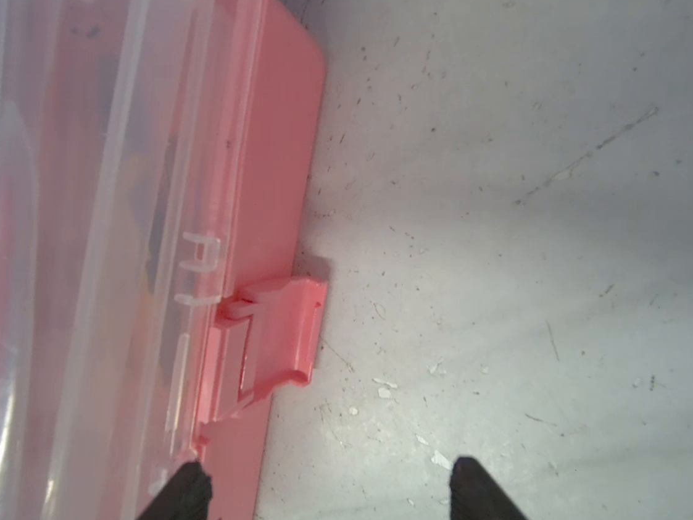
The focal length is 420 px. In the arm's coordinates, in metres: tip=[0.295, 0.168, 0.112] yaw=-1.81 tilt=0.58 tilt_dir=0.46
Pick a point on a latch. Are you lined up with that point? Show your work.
Latch: pixel (264, 333)
Spot straight below the gripper: (413, 364)
Error right in the picture ≈ -0.050 m
Error up in the picture ≈ 0.018 m
Picture right, in the arm's axes = (cos(yaw), sin(yaw)) = (cos(-1.81), sin(-1.81)) = (-0.237, -0.972)
Picture up, in the arm's axes = (-sin(yaw), cos(yaw)) = (0.972, -0.237)
Move = error right · picture right + error up · picture up = -0.050 · (-0.237, -0.972) + 0.018 · (0.972, -0.237) = (0.029, 0.044) m
New position = tip + move = (0.295, 0.168) + (0.029, 0.044) = (0.324, 0.212) m
Distance to move = √(0.029² + 0.044²) = 0.053 m
Lined up (within 0.02 m)? 0.053 ≥ 0.02, so no
